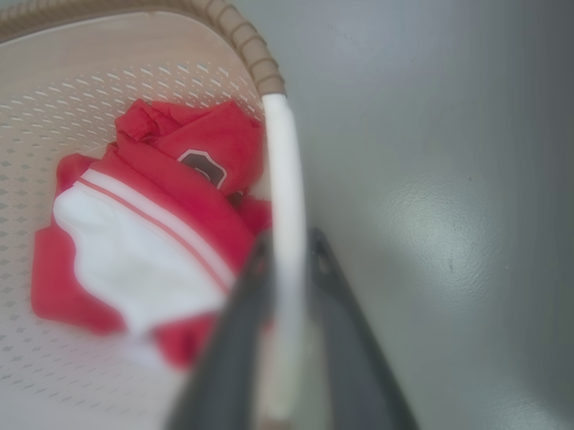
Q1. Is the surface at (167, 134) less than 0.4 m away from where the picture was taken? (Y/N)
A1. Y.

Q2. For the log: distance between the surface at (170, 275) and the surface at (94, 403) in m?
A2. 0.096 m.

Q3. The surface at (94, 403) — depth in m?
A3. 0.178 m.

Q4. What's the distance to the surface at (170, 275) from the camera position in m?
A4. 0.180 m.

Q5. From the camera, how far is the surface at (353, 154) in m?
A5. 0.237 m.

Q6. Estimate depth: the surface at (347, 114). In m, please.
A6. 0.237 m.

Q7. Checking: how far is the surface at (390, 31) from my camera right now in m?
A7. 0.230 m.

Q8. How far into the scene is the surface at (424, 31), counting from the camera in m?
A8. 0.226 m.

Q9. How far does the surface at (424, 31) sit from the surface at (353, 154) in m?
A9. 0.108 m.

